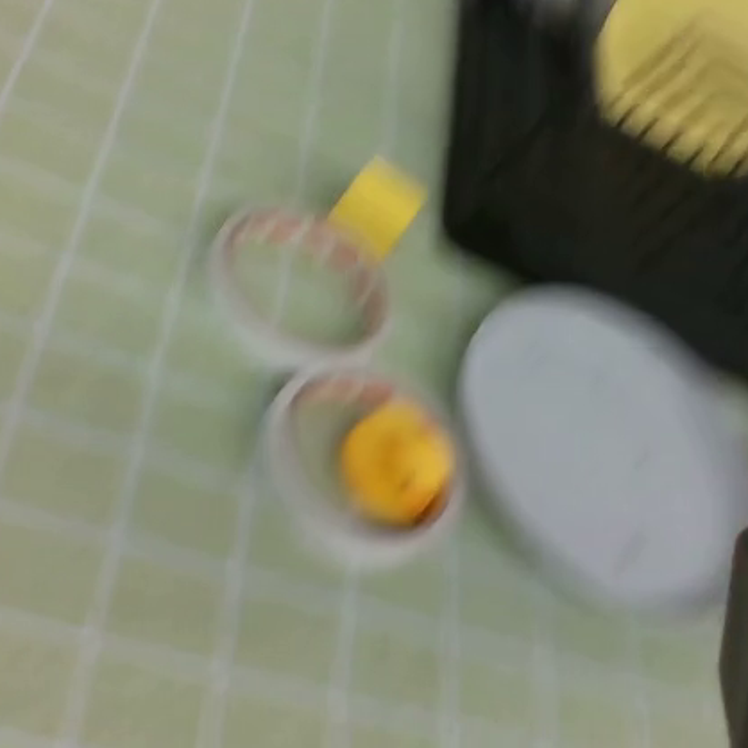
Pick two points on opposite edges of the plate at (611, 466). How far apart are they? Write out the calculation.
Actual span ≈ 18.9 cm
Opposite edges: (532, 290), (678, 609)
Apparent span = √((678 − 532)² + (609 − 290)²) = 351 px
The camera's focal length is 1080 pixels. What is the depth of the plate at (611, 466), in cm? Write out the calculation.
Depth = focal length × actual span ÷ apparent span = 1080 × 18.9 ÷ 351 = 58.2 cm
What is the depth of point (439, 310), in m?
0.572
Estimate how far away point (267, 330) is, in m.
0.480
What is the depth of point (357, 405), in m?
0.500
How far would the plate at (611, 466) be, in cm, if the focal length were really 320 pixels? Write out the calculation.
Depth = focal length × actual span ÷ apparent span = 320 × 18.9 ÷ 351 = 17.2 cm
